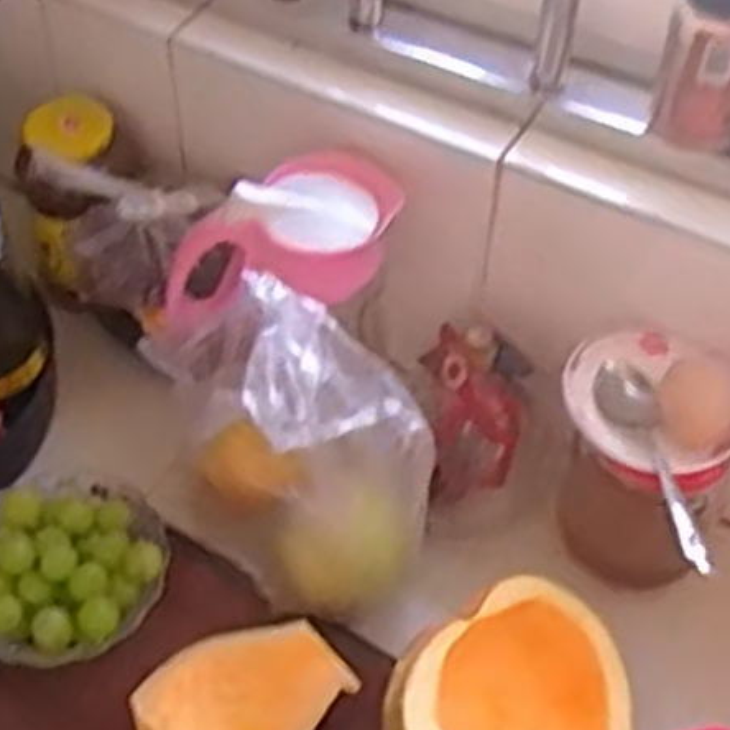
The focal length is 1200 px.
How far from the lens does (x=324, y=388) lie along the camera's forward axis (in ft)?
2.088

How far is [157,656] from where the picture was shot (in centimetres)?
74.0

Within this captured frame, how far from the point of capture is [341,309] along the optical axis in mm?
779

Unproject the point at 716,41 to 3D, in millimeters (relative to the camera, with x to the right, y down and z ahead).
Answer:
(187, -173, 649)

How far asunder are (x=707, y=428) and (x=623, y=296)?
124 millimetres

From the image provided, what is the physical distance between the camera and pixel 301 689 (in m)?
0.716

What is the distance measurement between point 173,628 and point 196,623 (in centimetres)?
1.5

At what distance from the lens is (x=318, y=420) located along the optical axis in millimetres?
632

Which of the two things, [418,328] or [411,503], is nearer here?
[411,503]

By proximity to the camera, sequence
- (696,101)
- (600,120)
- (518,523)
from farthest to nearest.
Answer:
(518,523) > (600,120) > (696,101)

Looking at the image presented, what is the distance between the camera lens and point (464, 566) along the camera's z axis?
2.791ft

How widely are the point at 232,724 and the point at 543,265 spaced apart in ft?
1.160

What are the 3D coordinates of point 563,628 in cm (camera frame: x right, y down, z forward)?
(11.2, 15.0, 71.8)

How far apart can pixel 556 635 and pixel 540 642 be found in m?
0.016

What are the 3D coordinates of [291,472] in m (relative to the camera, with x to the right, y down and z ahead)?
(-0.047, 0.068, 0.770)

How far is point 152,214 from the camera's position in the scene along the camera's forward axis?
2.712 feet

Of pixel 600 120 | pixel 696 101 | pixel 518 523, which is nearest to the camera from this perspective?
pixel 696 101

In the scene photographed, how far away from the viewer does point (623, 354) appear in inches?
29.91

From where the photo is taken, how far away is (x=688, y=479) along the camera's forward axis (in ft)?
2.355

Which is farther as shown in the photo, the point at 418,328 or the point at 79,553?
the point at 418,328

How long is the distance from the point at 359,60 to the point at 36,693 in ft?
1.509

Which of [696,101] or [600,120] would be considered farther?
[600,120]

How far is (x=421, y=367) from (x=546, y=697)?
24.5 centimetres
